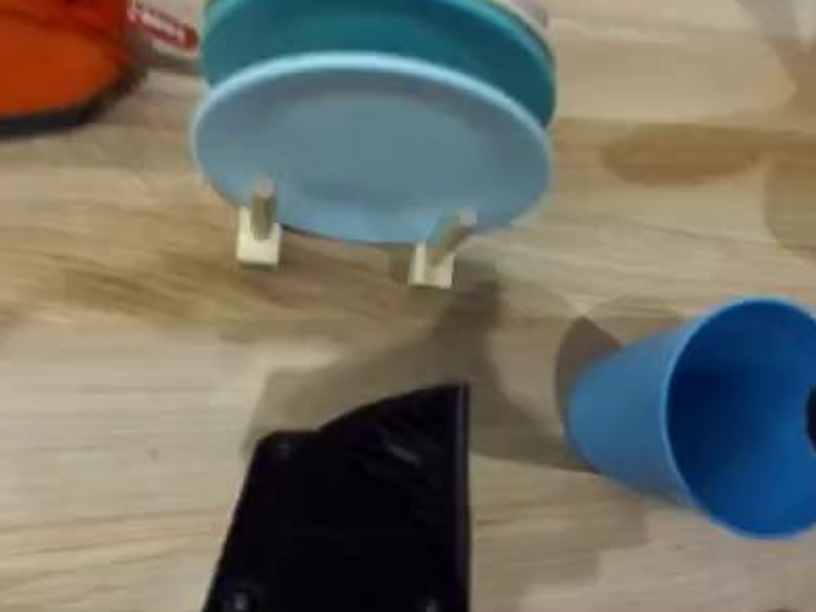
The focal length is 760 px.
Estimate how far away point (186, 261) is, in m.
0.29
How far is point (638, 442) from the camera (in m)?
0.25
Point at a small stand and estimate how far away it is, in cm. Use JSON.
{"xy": [259, 230], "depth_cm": 27.2}
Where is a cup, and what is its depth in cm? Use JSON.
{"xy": [725, 415], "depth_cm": 29.6}
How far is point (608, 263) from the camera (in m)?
0.34
